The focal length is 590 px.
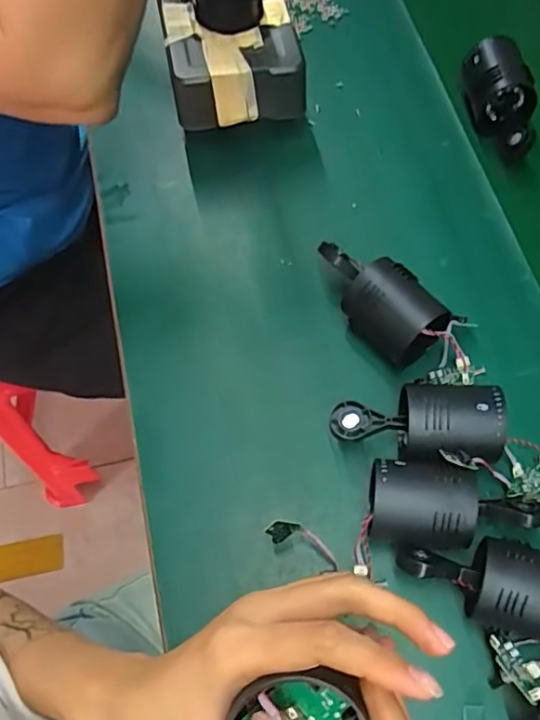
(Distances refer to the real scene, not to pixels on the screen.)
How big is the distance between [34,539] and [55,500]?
8.5 centimetres

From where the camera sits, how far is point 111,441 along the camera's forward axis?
1251 millimetres

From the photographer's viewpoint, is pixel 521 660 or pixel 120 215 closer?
pixel 521 660

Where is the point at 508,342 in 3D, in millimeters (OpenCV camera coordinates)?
(196, -13, 468)

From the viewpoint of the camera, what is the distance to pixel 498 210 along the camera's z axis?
1.762ft

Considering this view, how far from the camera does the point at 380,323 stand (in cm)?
42.9

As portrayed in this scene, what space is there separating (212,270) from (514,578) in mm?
349

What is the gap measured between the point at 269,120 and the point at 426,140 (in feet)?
0.495

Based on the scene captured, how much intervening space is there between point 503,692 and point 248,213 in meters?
0.430

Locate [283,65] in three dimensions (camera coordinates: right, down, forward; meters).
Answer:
(0.014, -0.242, 0.526)

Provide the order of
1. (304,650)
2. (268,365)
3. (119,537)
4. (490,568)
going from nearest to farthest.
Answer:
(304,650) → (490,568) → (268,365) → (119,537)

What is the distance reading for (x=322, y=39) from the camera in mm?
669

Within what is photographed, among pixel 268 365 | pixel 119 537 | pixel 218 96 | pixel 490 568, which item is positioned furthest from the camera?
pixel 119 537

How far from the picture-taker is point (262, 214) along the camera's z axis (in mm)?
543

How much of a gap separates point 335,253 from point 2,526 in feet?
3.370

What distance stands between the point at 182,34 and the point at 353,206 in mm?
204

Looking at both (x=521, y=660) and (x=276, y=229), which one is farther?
(x=276, y=229)

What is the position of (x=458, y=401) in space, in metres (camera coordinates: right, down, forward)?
(0.128, 0.029, 0.385)

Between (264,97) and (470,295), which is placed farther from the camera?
(264,97)

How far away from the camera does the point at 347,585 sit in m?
0.223

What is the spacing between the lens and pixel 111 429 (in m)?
1.251

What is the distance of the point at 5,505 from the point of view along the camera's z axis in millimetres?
1215

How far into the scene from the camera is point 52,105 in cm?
42.7
